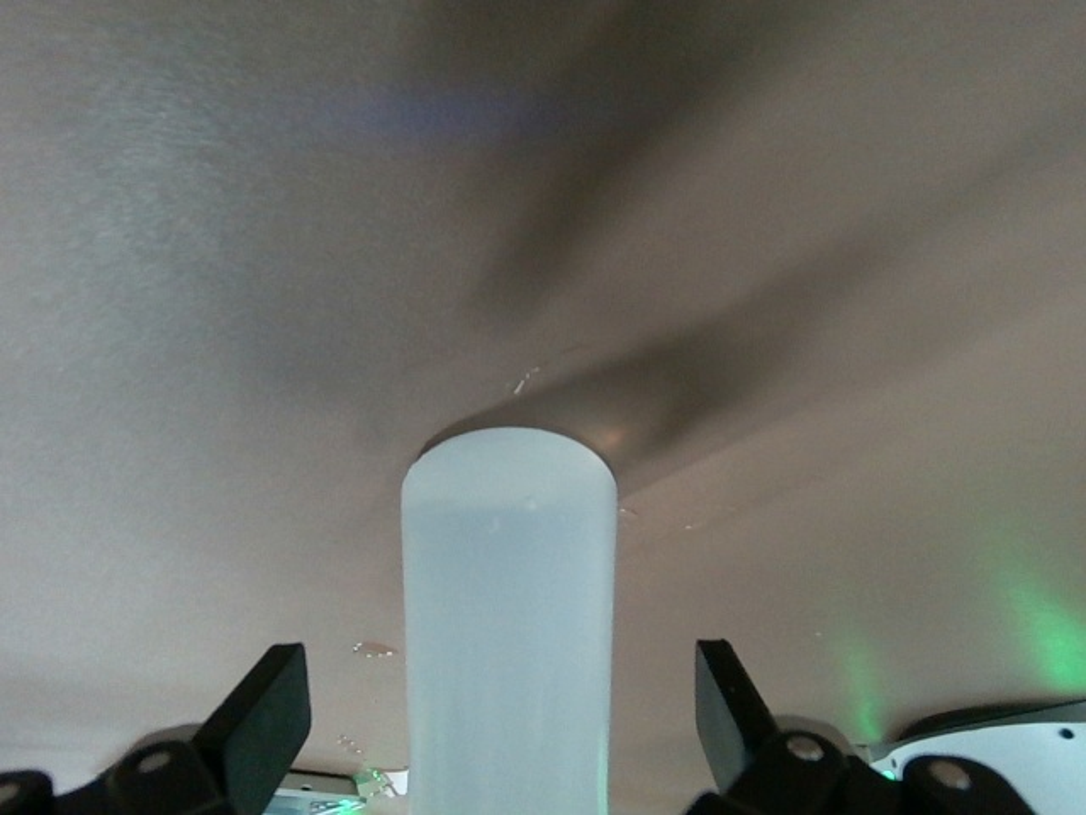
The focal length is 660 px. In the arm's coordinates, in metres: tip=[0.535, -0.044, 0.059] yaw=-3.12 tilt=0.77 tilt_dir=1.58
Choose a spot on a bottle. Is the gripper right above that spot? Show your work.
Bottle: pixel (509, 629)
Where the gripper would land: (507, 544)
Error right in the picture: about 0.002 m
Error up in the picture: about -0.005 m
Picture right, in the arm's axes = (cos(yaw), sin(yaw)) = (cos(-3.12), sin(-3.12)) = (-1.000, -0.022)
Picture up, in the arm's axes = (-sin(yaw), cos(yaw)) = (0.022, -1.000)
Move = error right * picture right + error up * picture up = 0.002 * (-1.000, -0.022) + (-0.005) * (0.022, -1.000) = (-0.002, 0.005) m
Goal = tip + move = (0.535, -0.044) + (-0.002, 0.005) = (0.533, -0.039) m
Length of the move = sqrt((-0.002)^2 + 0.005^2) = 0.005 m
Lined up (within 0.02 m)? 0.005 < 0.02, so yes
